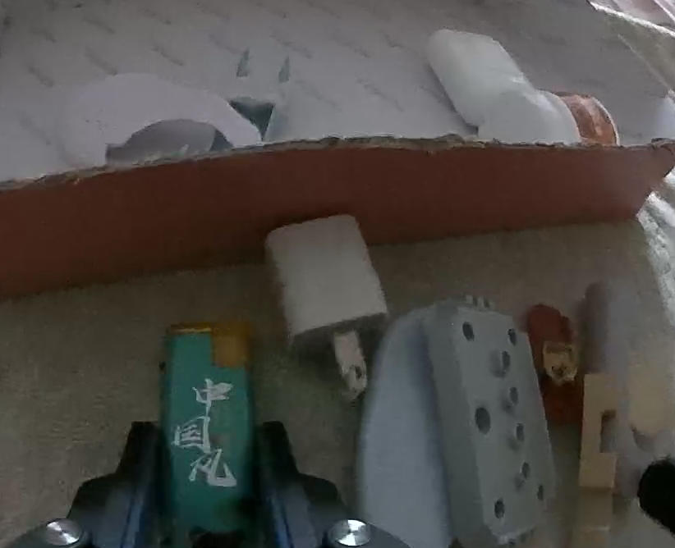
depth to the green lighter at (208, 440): 106 mm
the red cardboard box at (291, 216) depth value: 130 mm
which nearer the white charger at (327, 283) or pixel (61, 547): pixel (61, 547)
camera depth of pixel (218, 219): 121 mm
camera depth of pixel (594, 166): 151 mm
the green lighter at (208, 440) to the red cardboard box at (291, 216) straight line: 60 mm
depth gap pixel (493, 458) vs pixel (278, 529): 35 mm
